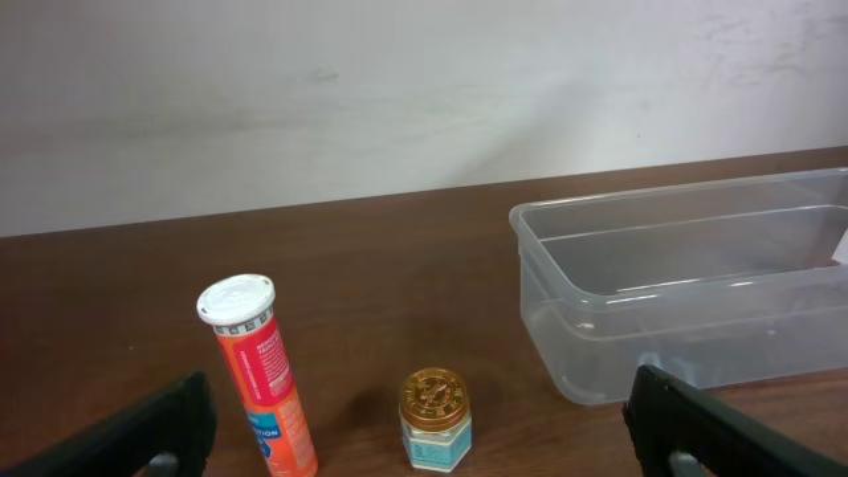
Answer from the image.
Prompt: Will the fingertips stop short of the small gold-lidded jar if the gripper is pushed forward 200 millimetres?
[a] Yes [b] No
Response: b

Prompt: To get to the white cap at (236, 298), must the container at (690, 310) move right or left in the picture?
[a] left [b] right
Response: a

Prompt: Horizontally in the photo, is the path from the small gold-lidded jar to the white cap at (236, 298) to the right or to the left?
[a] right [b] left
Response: b

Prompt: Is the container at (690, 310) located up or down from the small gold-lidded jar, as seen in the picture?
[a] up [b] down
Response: a

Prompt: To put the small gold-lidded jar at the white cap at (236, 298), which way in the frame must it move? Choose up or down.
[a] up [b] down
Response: a

